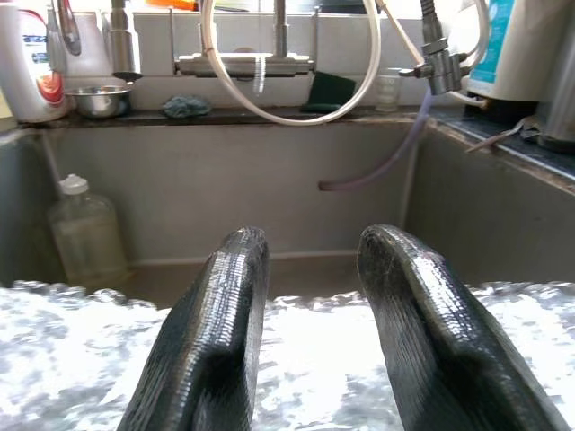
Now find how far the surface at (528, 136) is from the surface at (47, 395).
444 mm.

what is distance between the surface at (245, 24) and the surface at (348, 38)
146 mm.

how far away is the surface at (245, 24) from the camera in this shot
493 mm.

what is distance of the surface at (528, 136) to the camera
374 mm.

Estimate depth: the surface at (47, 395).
117 mm.

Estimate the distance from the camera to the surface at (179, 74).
491 mm.

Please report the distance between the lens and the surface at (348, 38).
507 mm.

